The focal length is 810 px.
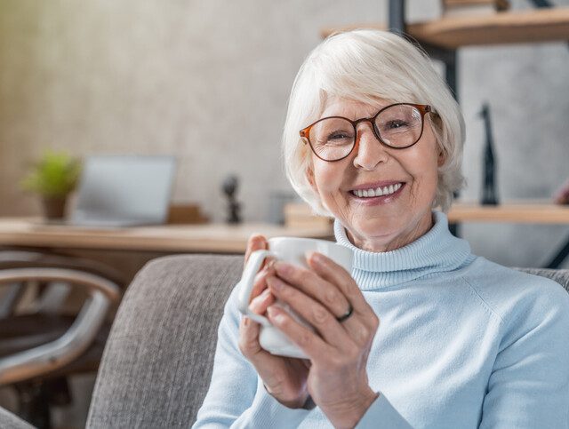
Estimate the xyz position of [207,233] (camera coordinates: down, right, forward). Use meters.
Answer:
(0.06, -0.23, 2.46)

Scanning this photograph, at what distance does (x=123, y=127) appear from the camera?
3246 mm

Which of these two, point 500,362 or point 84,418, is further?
point 84,418

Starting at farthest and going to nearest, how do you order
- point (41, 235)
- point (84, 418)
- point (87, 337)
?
point (84, 418) > point (41, 235) > point (87, 337)

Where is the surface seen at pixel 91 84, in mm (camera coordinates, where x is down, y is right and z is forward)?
(-530, -789, 3316)

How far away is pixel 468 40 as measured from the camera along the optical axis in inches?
86.9

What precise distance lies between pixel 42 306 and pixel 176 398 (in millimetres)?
1306

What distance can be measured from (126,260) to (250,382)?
221 centimetres

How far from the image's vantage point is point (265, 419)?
98cm

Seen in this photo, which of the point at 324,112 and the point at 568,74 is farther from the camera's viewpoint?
the point at 568,74

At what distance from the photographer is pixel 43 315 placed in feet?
8.08

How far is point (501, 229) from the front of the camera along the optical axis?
2529mm

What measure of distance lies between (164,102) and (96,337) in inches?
47.1

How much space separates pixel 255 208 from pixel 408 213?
6.40 feet

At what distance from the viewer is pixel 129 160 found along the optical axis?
2930mm

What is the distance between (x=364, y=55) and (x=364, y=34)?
60mm

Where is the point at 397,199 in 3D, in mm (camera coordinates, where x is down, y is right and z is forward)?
(-20, 148, 1061)

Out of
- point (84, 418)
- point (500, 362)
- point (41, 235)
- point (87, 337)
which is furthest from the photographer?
point (84, 418)

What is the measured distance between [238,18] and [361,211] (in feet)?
6.82

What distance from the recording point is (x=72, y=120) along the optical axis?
3375 millimetres

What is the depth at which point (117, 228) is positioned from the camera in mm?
2645

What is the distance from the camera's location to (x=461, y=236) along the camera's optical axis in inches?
98.7

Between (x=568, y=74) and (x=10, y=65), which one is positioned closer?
(x=568, y=74)
